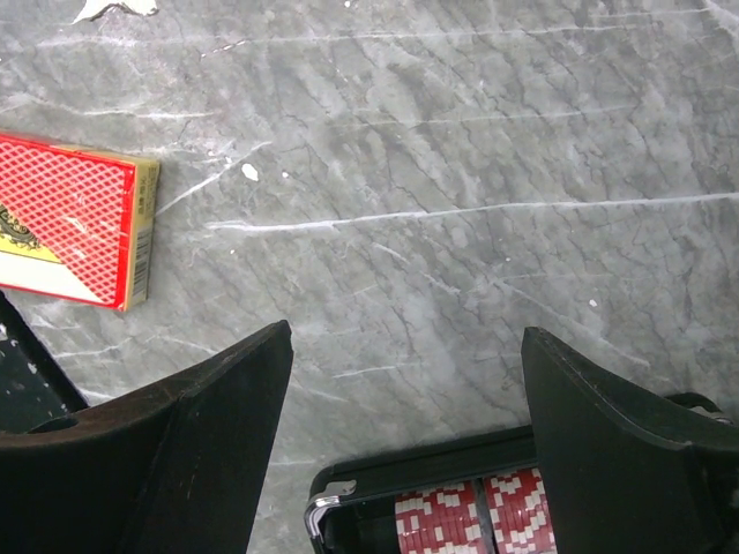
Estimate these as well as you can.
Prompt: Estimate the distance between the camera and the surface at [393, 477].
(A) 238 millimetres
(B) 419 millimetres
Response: (A)

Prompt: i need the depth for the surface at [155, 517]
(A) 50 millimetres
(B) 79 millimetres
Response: (B)

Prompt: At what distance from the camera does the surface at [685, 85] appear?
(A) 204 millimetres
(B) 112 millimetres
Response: (A)

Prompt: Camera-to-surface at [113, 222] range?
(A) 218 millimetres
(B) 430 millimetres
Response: (A)

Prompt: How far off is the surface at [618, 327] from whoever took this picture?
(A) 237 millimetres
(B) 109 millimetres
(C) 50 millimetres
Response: (A)

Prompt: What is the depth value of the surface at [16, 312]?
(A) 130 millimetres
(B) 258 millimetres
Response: (B)

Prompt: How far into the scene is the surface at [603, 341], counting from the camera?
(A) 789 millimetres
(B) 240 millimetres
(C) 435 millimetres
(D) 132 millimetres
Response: (B)

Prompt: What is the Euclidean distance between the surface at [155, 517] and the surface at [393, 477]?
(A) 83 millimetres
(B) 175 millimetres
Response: (B)

